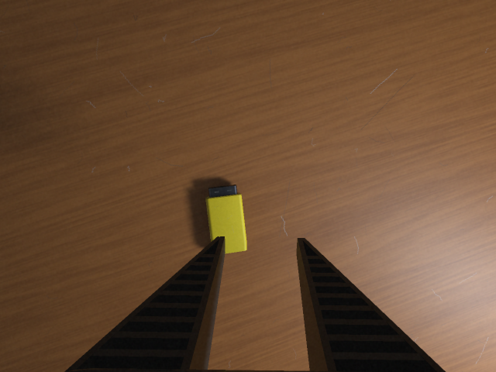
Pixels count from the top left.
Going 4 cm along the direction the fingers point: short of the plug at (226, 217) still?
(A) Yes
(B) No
(A)

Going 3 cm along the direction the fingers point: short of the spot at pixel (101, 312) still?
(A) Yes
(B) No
(A)

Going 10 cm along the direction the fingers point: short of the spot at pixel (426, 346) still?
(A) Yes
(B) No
(B)

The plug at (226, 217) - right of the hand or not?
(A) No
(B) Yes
(A)

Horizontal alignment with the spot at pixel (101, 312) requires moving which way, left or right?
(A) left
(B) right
(A)

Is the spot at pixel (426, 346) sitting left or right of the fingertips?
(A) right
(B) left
(A)

